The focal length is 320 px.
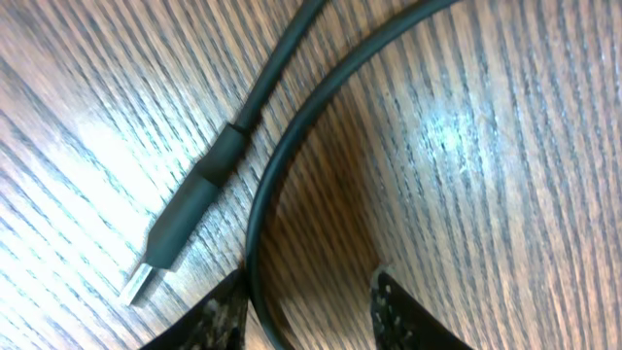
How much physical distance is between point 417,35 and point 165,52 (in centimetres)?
5.9

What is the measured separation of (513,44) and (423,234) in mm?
52

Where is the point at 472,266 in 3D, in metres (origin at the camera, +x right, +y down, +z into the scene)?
(0.048, 0.027, 0.094)

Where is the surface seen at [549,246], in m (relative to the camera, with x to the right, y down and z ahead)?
(0.069, 0.020, 0.090)

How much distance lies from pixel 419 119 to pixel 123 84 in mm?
74

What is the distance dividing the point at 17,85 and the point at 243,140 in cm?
5.8

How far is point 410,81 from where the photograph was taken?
7.5 centimetres

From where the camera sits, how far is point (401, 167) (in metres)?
0.08

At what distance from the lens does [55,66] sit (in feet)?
0.25

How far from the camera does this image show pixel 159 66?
7.6 centimetres

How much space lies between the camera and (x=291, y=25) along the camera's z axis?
70 mm

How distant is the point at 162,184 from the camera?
0.09m

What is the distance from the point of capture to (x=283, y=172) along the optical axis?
8.4cm

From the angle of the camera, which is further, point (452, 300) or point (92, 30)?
point (452, 300)

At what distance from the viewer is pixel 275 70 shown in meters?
0.07

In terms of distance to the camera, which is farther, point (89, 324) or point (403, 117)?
point (89, 324)

